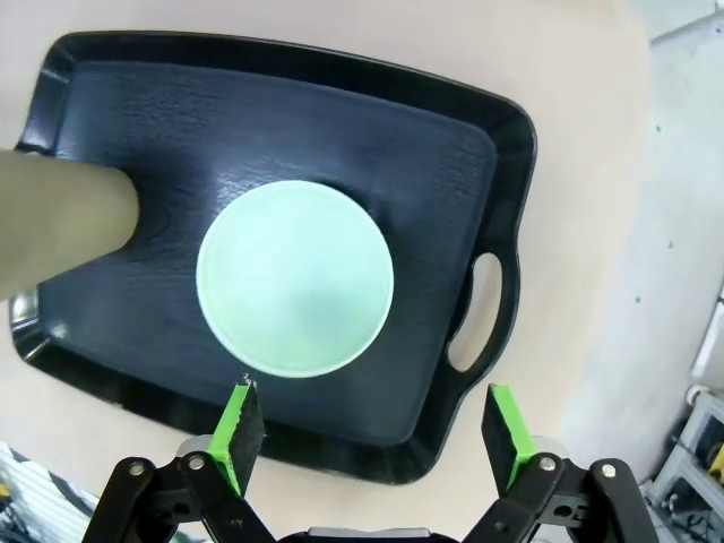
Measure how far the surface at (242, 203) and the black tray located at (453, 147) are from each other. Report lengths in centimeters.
~14.5 centimeters
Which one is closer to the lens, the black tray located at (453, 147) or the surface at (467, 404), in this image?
That would be the black tray located at (453, 147).
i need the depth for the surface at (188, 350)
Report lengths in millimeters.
Approximately 295 millimeters.
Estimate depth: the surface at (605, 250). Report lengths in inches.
Roughly 11.1 inches.
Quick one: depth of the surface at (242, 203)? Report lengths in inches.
Depth: 8.5 inches.
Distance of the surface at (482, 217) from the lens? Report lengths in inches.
Somewhere near 10.8 inches.
